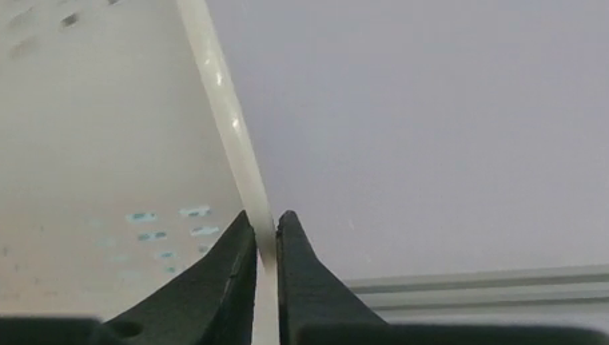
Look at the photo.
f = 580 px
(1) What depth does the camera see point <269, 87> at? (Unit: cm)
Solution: 50.2 centimeters
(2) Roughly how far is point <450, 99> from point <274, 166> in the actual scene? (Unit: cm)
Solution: 18.6 centimeters
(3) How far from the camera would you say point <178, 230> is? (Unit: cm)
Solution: 18.4 centimeters
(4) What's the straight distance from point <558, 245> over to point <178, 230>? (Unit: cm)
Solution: 45.3 centimeters
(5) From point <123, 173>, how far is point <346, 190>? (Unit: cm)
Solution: 40.2 centimeters
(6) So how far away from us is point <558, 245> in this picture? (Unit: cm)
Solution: 54.0 centimeters
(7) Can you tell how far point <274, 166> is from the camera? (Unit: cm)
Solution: 56.6 centimeters
